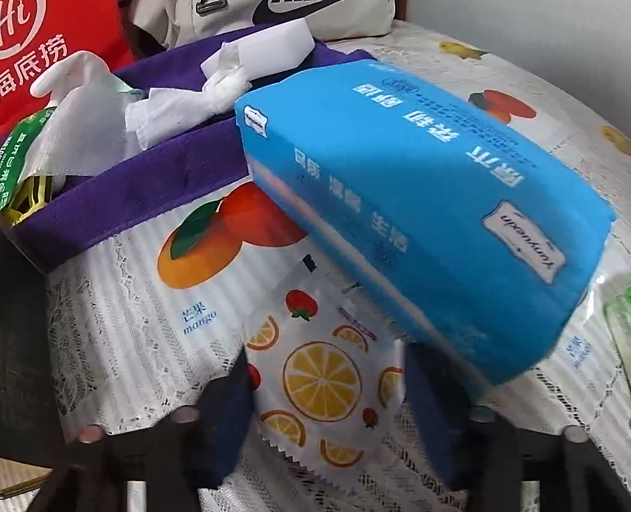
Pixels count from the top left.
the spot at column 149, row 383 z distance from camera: 11.8 cm
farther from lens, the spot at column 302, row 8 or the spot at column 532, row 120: The spot at column 302, row 8
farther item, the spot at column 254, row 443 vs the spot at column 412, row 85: The spot at column 412, row 85
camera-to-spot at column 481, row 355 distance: 8.4 cm
